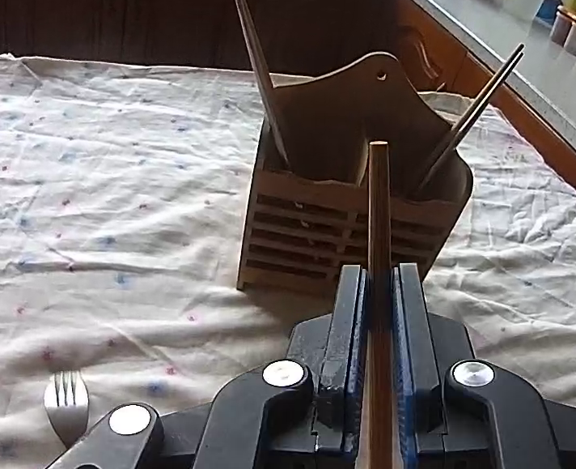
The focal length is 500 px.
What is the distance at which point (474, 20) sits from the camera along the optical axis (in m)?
1.014

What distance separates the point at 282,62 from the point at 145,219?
1062mm

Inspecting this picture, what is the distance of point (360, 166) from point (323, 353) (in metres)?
0.259

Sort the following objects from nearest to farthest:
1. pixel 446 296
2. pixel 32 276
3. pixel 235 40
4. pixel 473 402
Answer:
pixel 473 402 → pixel 32 276 → pixel 446 296 → pixel 235 40

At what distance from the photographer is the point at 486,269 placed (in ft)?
1.527

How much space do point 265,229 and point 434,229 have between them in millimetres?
120

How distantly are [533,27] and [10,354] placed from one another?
1353 mm

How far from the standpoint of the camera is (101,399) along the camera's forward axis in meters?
0.296

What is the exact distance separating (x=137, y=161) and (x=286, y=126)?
195 millimetres

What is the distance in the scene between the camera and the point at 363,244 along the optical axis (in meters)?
0.357

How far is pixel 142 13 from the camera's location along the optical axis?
119.7 cm

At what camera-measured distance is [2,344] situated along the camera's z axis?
301mm

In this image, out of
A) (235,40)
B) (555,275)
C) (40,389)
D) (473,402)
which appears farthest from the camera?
(235,40)

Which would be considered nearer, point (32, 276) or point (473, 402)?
point (473, 402)

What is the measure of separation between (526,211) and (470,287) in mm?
176

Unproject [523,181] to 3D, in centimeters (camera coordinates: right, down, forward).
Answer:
(30.8, -6.3, 60.2)

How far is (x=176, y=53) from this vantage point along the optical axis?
1.300 meters

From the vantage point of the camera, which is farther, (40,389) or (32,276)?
(32,276)

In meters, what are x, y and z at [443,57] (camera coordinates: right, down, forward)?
(0.343, -0.391, 1.024)

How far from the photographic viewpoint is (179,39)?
4.174 feet

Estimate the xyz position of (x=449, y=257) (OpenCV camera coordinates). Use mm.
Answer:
(155, 25, 470)

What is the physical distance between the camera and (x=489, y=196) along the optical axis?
0.563 m

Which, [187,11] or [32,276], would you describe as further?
[187,11]
